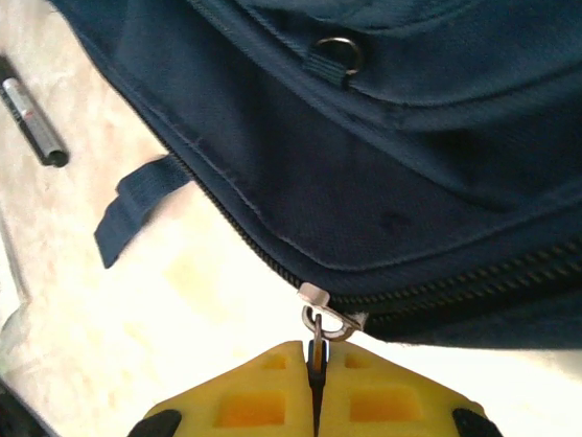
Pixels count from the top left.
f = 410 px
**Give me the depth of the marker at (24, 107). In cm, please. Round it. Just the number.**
30

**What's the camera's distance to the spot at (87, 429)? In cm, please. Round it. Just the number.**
30

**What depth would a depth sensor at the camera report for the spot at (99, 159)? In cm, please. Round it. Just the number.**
25

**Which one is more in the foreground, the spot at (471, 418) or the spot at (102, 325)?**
spot at (471, 418)

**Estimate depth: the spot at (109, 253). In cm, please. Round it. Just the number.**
25

